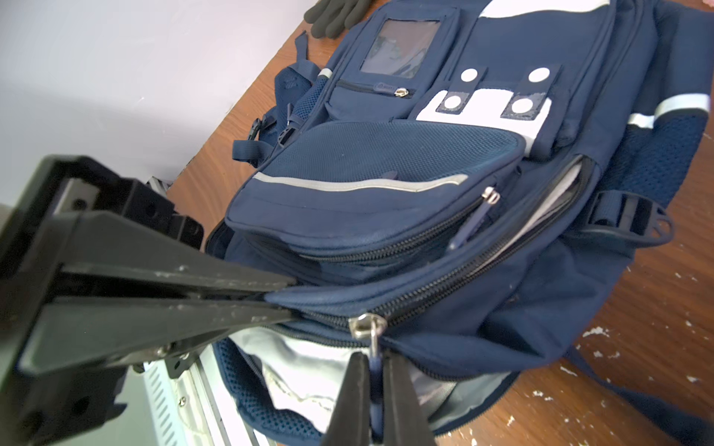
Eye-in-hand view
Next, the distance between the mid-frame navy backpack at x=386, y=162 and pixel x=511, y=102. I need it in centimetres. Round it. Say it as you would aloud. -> Ten centimetres.
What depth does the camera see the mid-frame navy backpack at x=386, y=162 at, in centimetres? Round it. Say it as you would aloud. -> Sixteen centimetres.
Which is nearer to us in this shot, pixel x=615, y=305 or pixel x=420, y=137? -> Pixel x=420, y=137.
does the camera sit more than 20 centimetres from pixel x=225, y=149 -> Yep.
